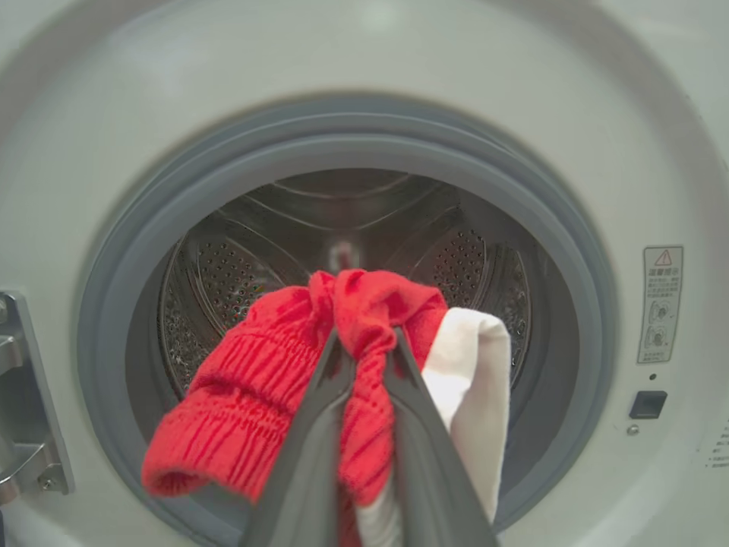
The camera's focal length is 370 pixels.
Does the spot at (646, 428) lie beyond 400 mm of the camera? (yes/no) no
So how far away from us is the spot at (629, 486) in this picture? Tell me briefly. Roughly 232 mm from the viewpoint.
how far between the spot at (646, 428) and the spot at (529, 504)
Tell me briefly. About 88 mm apart.
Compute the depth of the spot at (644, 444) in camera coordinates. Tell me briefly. Estimated at 226 mm.
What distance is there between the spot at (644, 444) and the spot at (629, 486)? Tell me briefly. approx 33 mm
